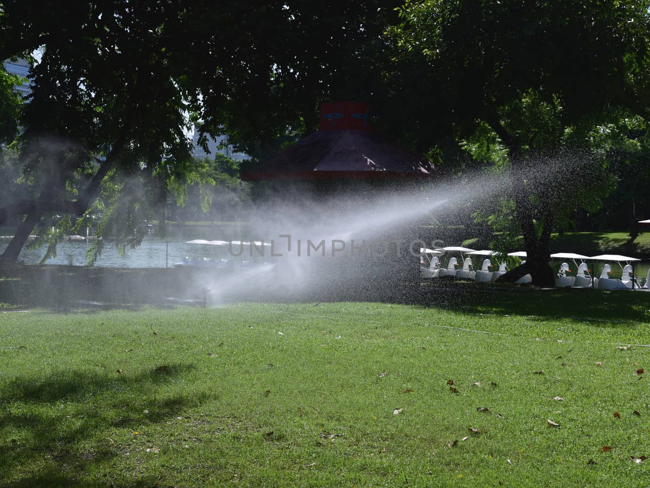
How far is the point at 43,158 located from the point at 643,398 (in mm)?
21259

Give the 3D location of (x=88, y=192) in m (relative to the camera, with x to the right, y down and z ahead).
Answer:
(-7.65, -1.66, 22.77)

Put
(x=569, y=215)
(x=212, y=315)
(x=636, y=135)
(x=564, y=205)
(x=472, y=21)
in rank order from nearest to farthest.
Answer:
(x=212, y=315) → (x=472, y=21) → (x=564, y=205) → (x=569, y=215) → (x=636, y=135)

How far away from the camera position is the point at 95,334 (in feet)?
36.1

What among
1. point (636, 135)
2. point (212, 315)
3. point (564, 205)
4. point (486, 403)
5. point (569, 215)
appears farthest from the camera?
point (636, 135)

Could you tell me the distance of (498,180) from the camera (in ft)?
104

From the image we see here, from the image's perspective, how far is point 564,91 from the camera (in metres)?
19.3

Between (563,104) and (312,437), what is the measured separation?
17.5 meters

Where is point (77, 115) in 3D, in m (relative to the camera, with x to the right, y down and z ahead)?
(-7.10, -3.67, 20.14)

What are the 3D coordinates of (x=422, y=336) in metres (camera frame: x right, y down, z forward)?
(1.57, 1.50, 11.29)

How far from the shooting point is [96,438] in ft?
19.1

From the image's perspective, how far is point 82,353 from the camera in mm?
9372

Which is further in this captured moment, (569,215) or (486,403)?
(569,215)

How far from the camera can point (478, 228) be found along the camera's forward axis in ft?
194

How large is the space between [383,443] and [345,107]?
16.3 metres

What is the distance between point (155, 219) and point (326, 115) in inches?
500

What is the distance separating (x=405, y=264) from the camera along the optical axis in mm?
20342

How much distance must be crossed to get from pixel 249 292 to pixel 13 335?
9.10m

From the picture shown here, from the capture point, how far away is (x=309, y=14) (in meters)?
21.0

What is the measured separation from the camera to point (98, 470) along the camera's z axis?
5134mm

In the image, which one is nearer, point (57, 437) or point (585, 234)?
point (57, 437)

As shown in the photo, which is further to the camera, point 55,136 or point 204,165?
point 204,165

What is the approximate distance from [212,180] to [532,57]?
17706 mm
